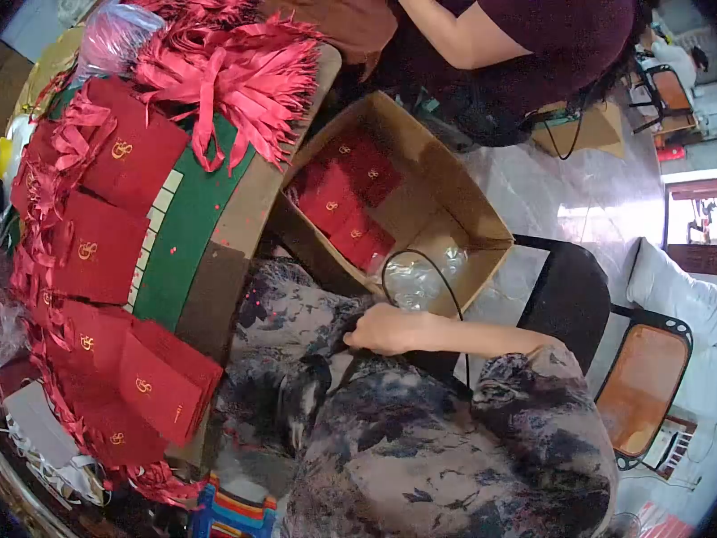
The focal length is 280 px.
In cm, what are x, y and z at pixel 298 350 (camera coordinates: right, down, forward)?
(-10.8, 14.6, 47.4)

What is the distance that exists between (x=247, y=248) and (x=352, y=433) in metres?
0.267

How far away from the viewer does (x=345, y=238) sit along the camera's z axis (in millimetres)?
807

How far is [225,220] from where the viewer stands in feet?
1.106

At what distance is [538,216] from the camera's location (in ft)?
3.250

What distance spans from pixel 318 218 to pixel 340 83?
0.409 m

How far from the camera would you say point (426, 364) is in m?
0.560

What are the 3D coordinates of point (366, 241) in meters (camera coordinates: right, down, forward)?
(0.024, -0.082, 0.841)

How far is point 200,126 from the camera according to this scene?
0.293m

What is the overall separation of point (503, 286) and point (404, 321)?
0.809 m

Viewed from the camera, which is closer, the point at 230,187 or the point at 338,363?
the point at 230,187

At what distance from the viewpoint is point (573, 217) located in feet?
3.378

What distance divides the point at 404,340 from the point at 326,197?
0.540 m

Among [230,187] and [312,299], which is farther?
[312,299]

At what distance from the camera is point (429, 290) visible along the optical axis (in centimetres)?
83.3

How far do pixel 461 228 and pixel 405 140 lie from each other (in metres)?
0.344

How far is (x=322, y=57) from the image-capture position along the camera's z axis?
0.331 m

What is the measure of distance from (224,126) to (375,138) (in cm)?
55.1

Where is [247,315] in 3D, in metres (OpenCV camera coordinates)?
(-0.183, 0.077, 0.428)

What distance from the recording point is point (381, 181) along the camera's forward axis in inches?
31.96
